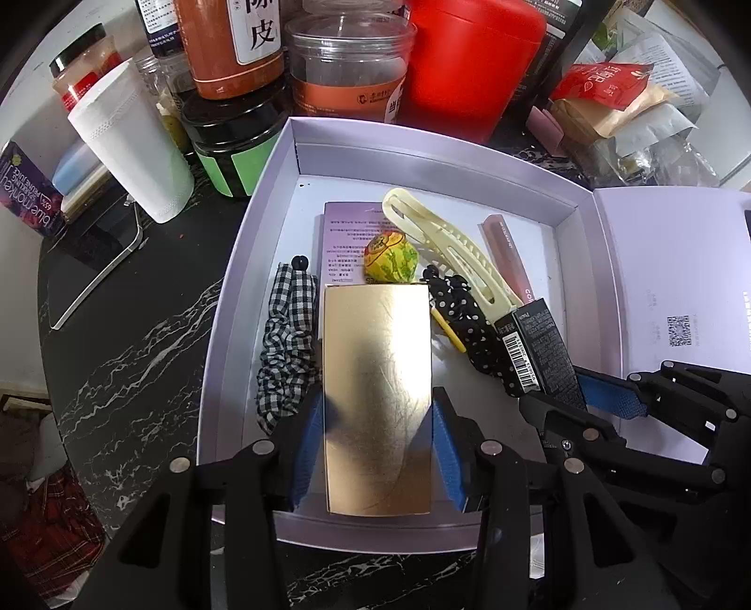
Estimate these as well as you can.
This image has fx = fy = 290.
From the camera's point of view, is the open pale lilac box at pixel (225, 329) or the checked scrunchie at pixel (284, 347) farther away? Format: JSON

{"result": "checked scrunchie"}

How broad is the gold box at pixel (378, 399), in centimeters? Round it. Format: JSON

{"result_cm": 4}

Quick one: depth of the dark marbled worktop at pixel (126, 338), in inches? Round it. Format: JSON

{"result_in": 6}

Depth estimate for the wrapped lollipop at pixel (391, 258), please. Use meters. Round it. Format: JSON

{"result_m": 0.14}

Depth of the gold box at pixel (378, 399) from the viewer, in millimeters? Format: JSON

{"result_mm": 109}

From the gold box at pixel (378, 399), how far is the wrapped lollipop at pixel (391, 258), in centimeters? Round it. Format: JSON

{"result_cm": 7}

